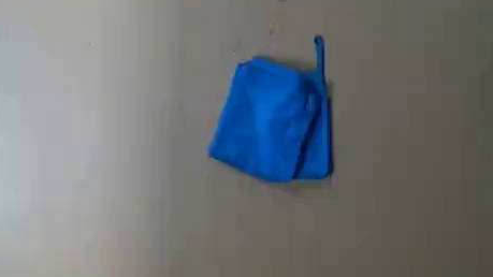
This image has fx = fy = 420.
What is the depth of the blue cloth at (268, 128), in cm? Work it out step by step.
Real size: about 16.0 cm
Edge pixels: (263, 59), (273, 180)
Size in pixels = sqrt((273 - 263)^2 + (180 - 59)^2) = 121 px
Distance = focal length * real size / size in pixels = 420 * 16.0 / 121 = 55.5 cm
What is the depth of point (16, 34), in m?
0.543
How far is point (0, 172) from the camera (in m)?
0.582
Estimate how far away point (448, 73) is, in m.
0.555
